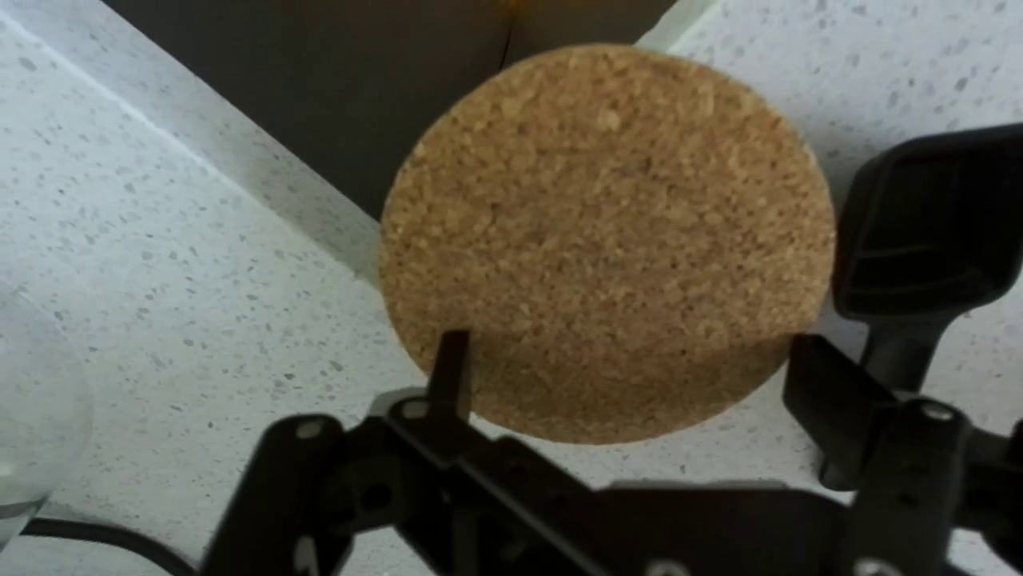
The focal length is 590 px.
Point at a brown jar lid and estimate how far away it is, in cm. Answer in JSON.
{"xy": [608, 241], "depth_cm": 13.6}
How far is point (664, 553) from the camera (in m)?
0.073
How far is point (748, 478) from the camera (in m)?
0.225
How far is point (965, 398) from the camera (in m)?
0.201
